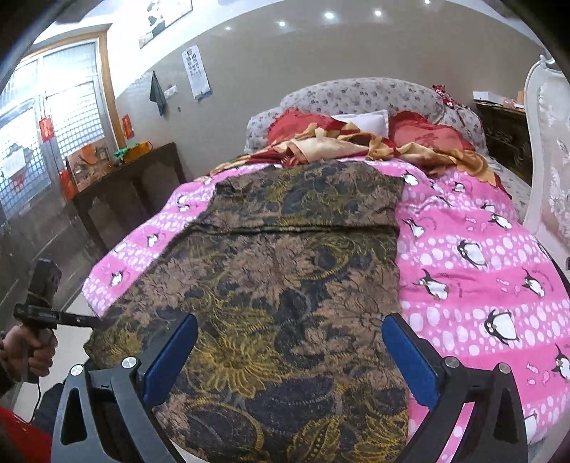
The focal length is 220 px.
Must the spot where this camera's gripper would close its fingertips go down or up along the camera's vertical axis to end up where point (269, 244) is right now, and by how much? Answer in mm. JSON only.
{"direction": "up", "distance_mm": 49}

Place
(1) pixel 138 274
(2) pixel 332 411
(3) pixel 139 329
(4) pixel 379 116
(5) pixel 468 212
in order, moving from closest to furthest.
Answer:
(2) pixel 332 411 → (3) pixel 139 329 → (5) pixel 468 212 → (1) pixel 138 274 → (4) pixel 379 116

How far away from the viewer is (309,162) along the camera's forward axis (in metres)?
0.528

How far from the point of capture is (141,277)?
0.351 meters

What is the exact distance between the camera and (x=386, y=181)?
371mm

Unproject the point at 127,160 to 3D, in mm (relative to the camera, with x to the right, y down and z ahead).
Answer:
(-1451, -849, 1496)

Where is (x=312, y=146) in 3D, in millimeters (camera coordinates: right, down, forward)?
(68, -279, 527)

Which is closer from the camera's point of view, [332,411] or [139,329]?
[332,411]

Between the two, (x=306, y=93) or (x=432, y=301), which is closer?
(x=432, y=301)

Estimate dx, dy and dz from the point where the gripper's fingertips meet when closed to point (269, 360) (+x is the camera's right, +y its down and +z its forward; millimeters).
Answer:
(-16, 61, 54)

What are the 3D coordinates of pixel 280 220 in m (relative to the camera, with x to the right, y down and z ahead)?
(-0.009, -0.057, 0.385)

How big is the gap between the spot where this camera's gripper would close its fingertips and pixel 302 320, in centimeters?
9.4

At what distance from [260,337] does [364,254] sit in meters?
0.168

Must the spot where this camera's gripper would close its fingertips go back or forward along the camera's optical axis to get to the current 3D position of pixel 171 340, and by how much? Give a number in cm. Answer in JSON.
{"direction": "back", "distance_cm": 5.0}

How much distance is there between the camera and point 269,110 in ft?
3.543

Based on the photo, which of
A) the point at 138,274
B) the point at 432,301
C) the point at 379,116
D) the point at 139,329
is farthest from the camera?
the point at 379,116

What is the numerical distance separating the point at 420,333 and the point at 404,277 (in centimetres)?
8.3

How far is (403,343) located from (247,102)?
164.5 cm

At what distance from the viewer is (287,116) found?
95.4 centimetres

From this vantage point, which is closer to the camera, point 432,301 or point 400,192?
point 432,301

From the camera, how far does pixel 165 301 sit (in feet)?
0.952

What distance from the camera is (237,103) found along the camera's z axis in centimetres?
128.5

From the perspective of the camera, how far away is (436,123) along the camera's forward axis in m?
0.735

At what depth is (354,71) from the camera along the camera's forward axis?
92.3 centimetres

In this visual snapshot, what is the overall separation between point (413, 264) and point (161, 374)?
30.3 cm

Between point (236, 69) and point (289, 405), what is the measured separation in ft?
5.762

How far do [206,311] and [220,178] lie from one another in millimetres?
472
